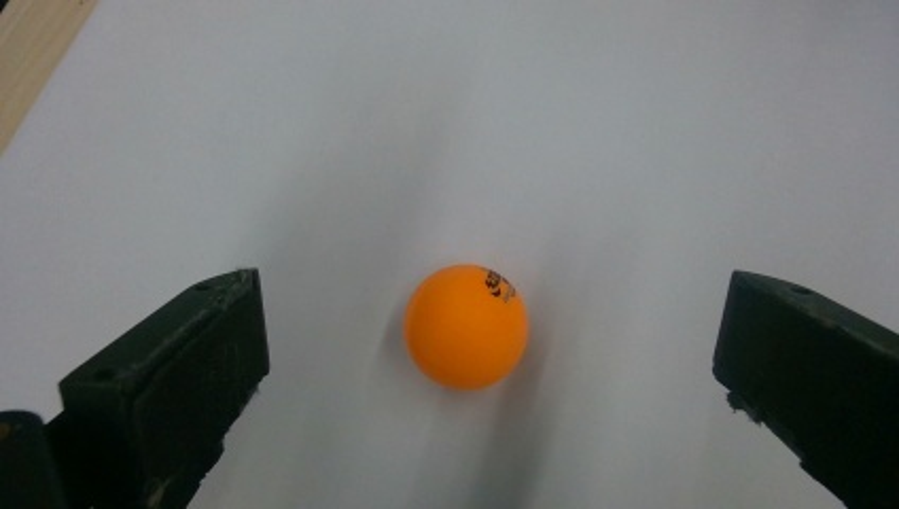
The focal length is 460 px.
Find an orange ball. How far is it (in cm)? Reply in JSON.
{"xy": [467, 312], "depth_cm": 14.0}
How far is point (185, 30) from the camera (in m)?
0.244
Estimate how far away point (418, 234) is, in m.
0.192
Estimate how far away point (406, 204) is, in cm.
19.6
